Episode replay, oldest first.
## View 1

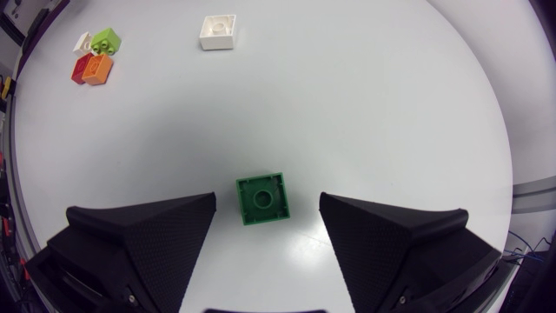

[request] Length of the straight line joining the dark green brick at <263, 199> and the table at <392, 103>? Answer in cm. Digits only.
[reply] 15.7
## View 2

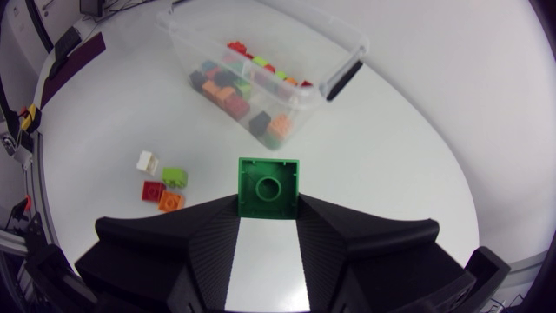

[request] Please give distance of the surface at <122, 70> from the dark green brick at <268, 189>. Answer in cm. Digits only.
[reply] 53.4
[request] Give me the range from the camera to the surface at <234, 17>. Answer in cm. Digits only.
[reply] 33.9
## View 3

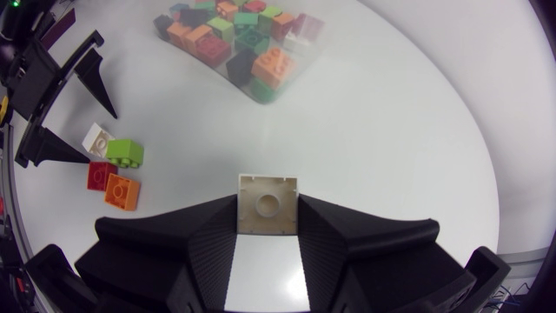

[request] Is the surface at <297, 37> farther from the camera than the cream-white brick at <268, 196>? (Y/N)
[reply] Y
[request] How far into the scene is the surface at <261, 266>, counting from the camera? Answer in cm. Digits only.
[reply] 16.4
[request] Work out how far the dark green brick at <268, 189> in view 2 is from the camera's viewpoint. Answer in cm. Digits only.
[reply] 10.0
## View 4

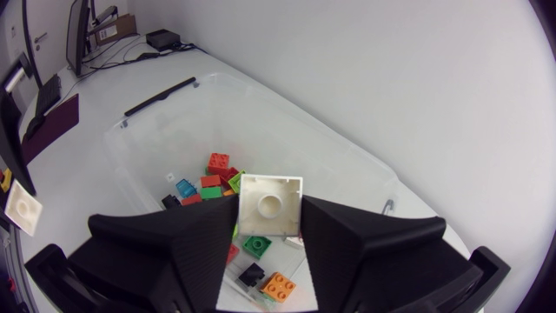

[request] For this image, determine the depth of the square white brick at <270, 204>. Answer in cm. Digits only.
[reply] 11.9
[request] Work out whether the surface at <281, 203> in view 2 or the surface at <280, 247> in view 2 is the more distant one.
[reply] surface at <280, 247> in view 2
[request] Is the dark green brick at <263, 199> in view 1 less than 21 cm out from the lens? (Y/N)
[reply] Y
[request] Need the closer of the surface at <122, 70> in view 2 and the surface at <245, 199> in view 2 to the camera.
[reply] surface at <245, 199> in view 2
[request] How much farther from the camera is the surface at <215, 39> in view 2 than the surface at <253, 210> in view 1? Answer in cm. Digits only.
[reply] 21.7
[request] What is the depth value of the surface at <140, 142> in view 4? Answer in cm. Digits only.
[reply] 20.9
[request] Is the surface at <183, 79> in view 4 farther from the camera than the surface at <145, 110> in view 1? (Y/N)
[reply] Y
